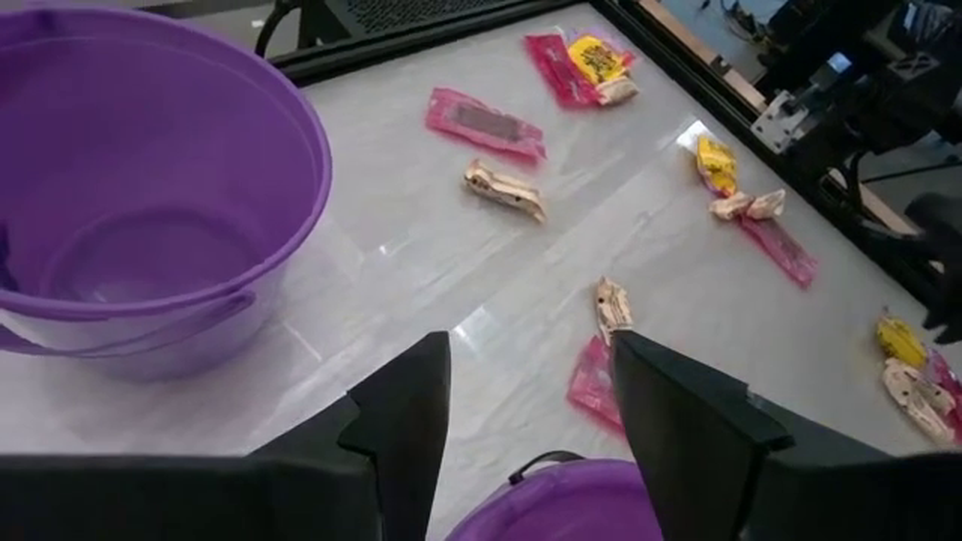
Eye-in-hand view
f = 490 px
- Give the 3D coordinates of the pink packet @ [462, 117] relative to the camera origin, in metres, with the axis convention x right, y up, z backward.
= (-0.020, 0.140, -0.434)
